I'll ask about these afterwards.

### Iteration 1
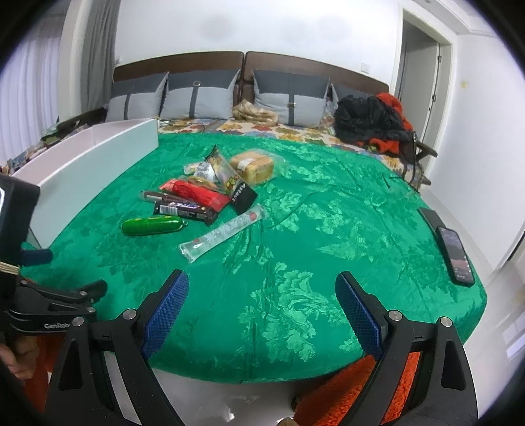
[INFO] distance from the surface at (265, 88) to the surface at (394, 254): 1.41m
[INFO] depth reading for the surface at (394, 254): 0.28m

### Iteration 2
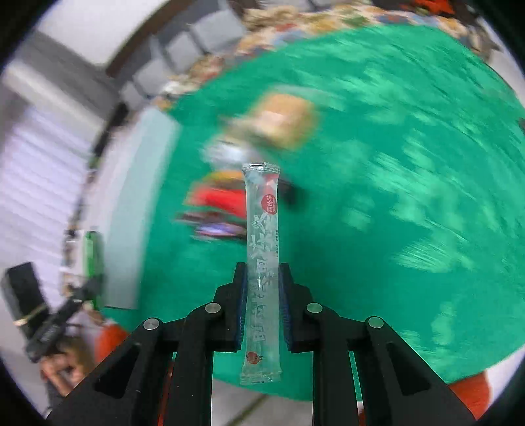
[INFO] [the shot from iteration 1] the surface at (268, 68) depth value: 1.27m
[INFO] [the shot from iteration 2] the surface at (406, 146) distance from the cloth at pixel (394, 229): 0.11m
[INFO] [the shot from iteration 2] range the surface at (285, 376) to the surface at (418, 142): 0.32m
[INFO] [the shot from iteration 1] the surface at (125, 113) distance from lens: 1.23m
